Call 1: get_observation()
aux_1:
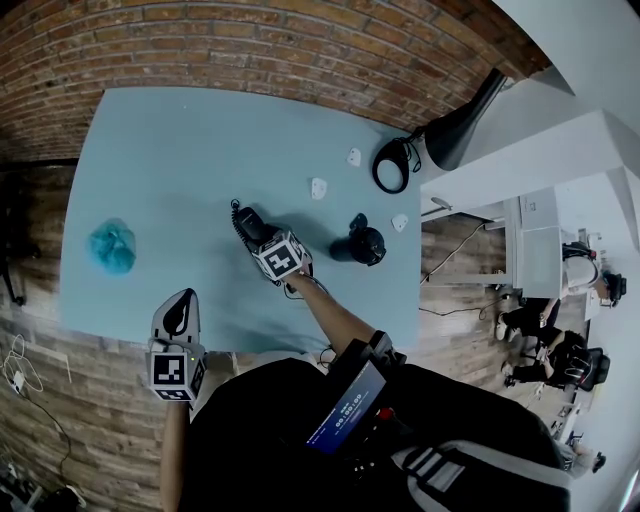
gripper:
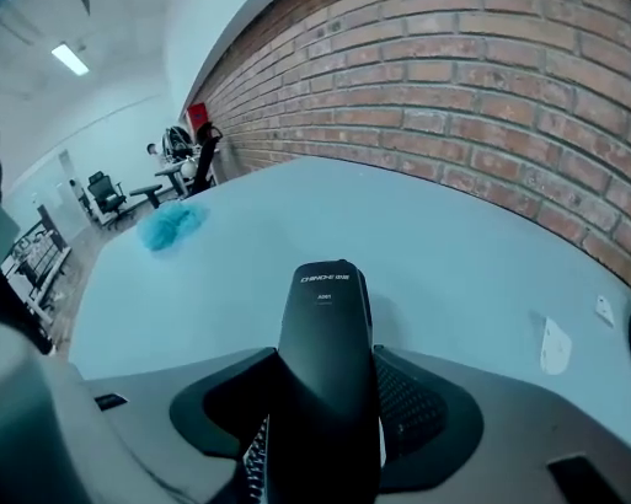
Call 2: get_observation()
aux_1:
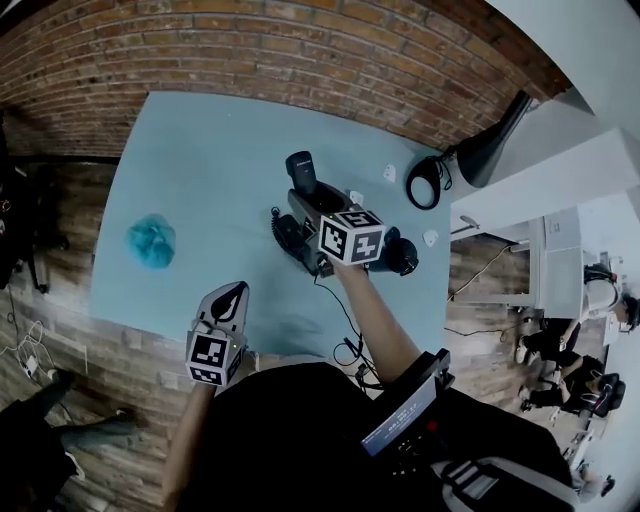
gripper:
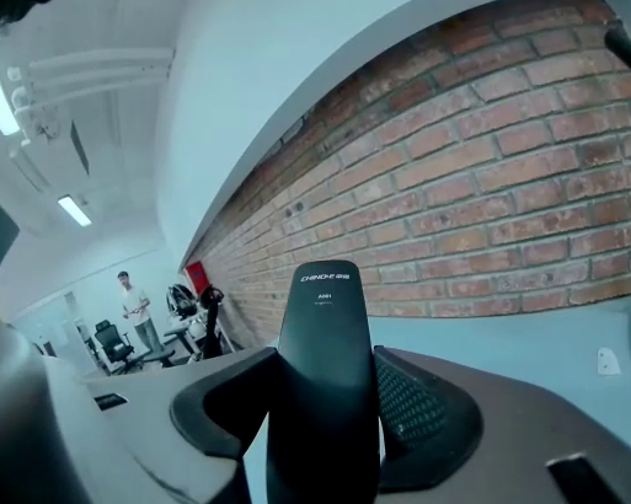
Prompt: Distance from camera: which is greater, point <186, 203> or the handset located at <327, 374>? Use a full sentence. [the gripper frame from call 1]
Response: Seen from the camera, of point <186, 203> and the handset located at <327, 374> the further one is point <186, 203>.

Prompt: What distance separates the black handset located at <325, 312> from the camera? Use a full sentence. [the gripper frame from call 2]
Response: The range from the camera to the black handset located at <325, 312> is 11.3 centimetres.

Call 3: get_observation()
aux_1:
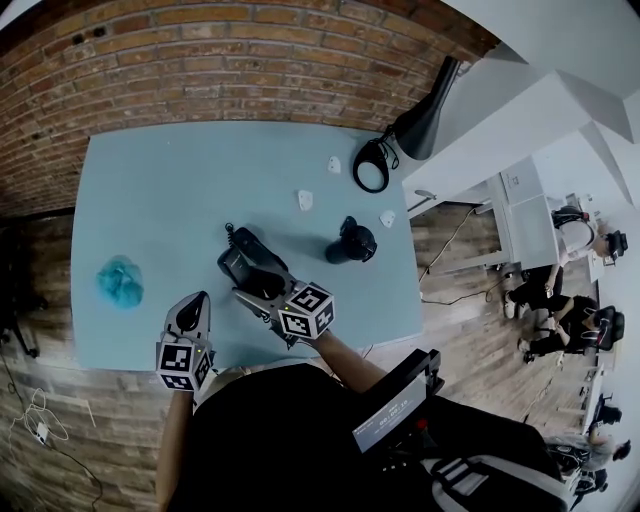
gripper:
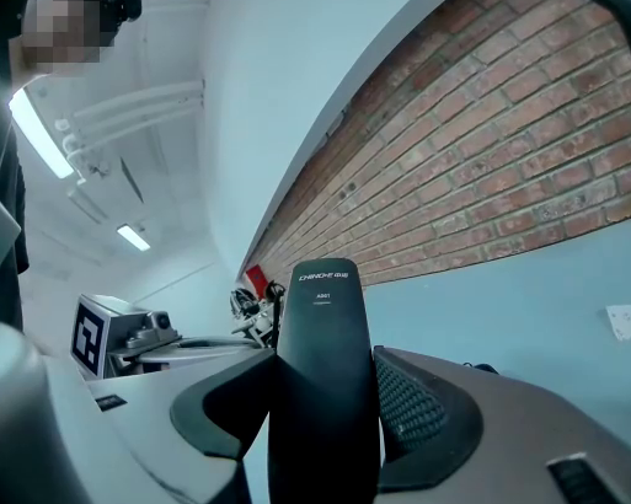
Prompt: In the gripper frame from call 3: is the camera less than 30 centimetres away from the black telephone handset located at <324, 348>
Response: Yes

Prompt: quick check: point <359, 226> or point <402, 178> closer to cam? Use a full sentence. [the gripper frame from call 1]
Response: Between point <402, 178> and point <359, 226>, the nearer to the camera turns out to be point <359, 226>.

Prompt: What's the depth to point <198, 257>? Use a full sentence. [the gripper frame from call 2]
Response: Seen from the camera, point <198, 257> lies at a depth of 215.6 centimetres.

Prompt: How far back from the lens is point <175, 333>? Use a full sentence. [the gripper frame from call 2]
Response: In camera coordinates, point <175, 333> has a depth of 150.6 centimetres.

